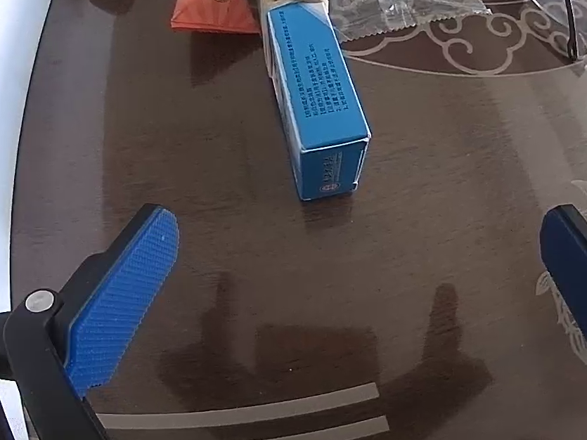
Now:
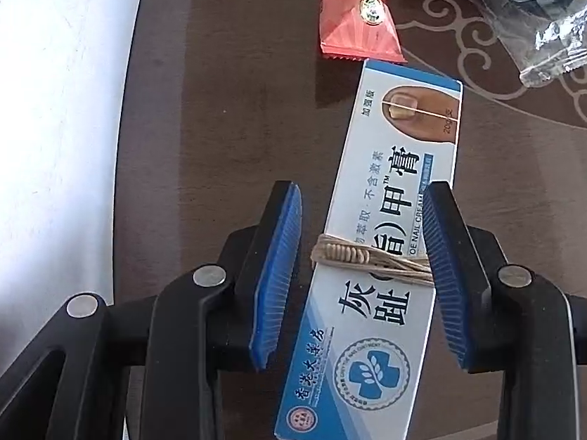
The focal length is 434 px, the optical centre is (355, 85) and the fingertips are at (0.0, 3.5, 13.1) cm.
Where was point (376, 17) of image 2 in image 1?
out of view
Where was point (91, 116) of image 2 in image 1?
out of view
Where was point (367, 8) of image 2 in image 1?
out of view
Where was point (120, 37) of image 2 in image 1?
[24, 42]
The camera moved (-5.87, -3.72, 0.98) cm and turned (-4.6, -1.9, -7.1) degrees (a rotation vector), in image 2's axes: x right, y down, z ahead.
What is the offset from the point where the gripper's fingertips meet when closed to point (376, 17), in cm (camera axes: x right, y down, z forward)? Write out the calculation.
Match in image 1: out of view, so can't triangulate
Depth ≈ 18.7 cm
Right of the camera = (x − centre x) × depth / focal length = (376 − 355) × 18.7 / 434 = 0.9 cm
Down from the camera = (y − centre y) × depth / focal length = (17 − 85) × 18.7 / 434 = -2.9 cm
Offset = (right, down, depth) − fingertips = (0.9, -2.9, 18.7) − (0.0, 3.5, 13.1) = (0.9, -6.4, 5.6) cm
If I closed now, would that point be between the fingertips? no
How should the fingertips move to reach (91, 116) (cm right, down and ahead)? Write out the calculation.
Match in image 1: out of view, so can't triangulate
Depth ≈ 13.8 cm
Right of the camera ≈ -9.7 cm
Down from the camera ≈ 1.1 cm
Offset = (right, down, depth) − fingertips = (-9.7, 1.1, 13.8) − (0.0, 3.5, 13.1) = (-9.7, -2.4, 0.7) cm
If I closed now, would that point be between the fingertips? no
